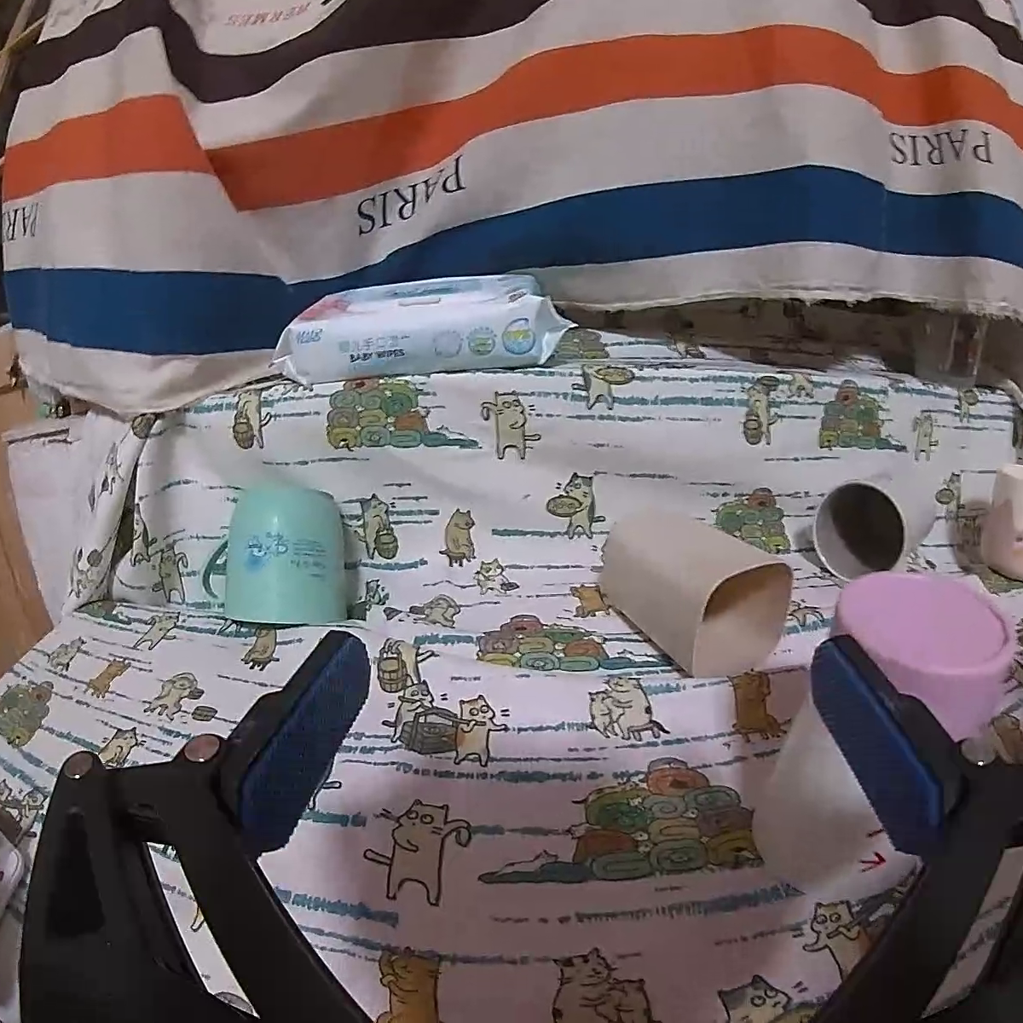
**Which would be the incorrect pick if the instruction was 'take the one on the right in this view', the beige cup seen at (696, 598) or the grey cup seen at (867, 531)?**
The beige cup.

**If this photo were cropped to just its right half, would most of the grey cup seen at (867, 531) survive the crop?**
Yes.

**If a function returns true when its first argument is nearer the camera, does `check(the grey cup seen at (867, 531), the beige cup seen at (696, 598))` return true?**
No.

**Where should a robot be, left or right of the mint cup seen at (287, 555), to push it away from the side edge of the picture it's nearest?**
Left.

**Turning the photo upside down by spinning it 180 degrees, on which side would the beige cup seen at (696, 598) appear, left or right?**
Left.

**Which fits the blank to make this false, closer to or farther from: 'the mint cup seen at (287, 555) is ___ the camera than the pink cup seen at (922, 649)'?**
Closer to.

